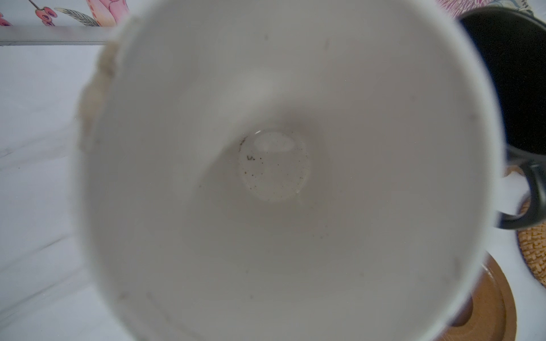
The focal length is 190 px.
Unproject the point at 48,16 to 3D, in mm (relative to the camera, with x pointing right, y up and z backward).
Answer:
(-272, 172, -234)

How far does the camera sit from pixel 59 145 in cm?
18.9

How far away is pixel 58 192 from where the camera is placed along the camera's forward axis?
0.178m

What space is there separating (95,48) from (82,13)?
0.059 meters

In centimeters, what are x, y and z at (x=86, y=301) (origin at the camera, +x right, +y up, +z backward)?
(-15.2, -10.5, -15.8)

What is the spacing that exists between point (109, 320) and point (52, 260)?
0.070 metres

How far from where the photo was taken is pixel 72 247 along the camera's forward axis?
6.58 inches

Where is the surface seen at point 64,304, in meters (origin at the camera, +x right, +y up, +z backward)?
(-0.169, -0.106, -0.157)

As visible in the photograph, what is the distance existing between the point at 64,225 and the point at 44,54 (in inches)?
7.29

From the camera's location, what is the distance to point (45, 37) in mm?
240

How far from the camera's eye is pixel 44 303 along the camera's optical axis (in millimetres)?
156

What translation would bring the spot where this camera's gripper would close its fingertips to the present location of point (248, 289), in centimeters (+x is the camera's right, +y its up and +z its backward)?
(-0.6, 1.9, 4.3)

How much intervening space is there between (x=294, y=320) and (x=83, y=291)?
0.197 m

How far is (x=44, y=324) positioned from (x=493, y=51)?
372 millimetres

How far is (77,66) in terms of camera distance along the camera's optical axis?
0.692 feet

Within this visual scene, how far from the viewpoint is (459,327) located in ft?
0.522

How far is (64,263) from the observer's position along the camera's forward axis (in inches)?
6.45

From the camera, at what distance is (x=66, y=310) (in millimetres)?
156

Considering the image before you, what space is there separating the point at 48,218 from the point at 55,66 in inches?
6.18
